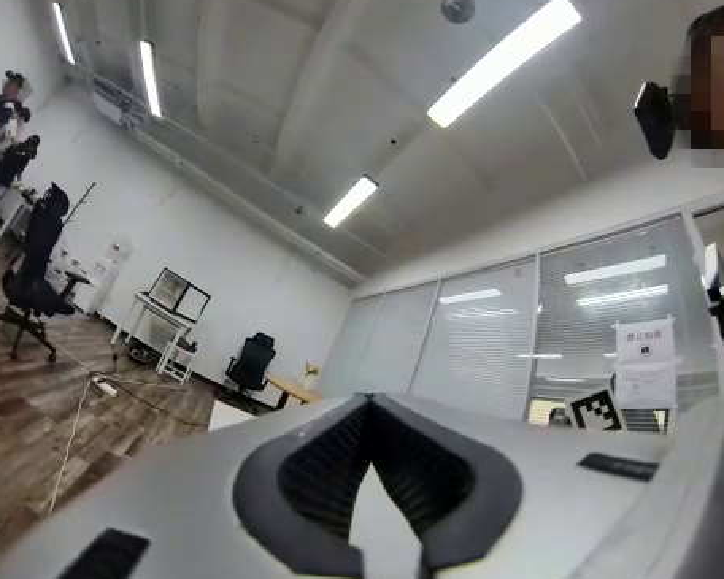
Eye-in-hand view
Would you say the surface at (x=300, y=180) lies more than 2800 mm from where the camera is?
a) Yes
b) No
a)
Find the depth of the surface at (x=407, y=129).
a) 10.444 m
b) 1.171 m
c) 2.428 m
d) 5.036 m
c)
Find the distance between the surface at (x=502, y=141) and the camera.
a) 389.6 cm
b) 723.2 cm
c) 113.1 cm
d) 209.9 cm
d)
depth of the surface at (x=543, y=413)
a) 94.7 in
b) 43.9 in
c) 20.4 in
b)
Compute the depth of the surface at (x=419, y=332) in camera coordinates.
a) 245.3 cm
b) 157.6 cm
a)
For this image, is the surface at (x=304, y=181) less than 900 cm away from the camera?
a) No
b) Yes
b)
